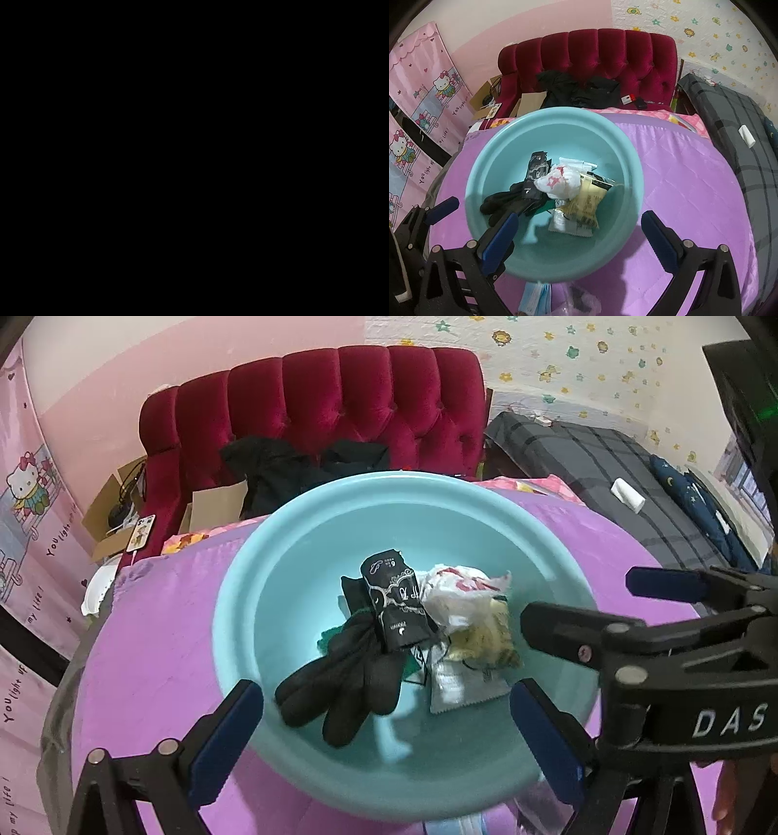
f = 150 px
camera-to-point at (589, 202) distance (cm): 21.0
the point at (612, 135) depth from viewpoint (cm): 21.4
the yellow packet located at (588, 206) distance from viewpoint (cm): 20.8
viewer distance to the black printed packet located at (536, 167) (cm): 21.3
